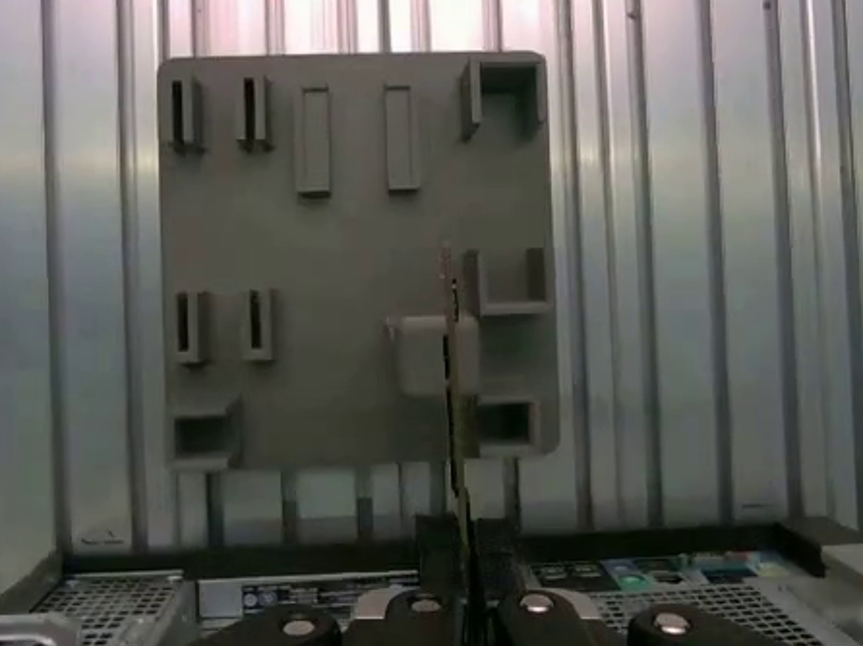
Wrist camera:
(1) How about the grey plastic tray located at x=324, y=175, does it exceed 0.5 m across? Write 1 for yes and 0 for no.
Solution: 0
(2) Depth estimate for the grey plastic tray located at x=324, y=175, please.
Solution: 0.395 m.
